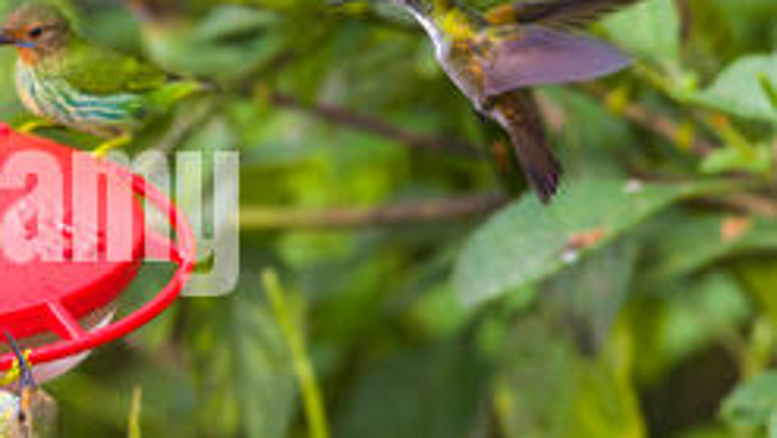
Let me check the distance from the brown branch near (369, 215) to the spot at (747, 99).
25.5 cm
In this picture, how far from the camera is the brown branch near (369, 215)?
126.0 cm
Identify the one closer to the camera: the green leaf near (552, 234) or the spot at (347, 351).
the green leaf near (552, 234)
